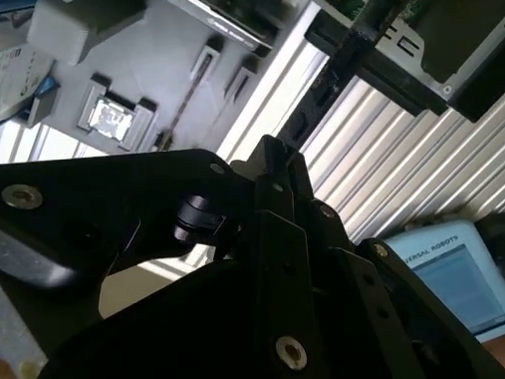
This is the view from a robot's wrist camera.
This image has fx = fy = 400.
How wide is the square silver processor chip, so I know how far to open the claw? The square silver processor chip has a width of 0.035m.
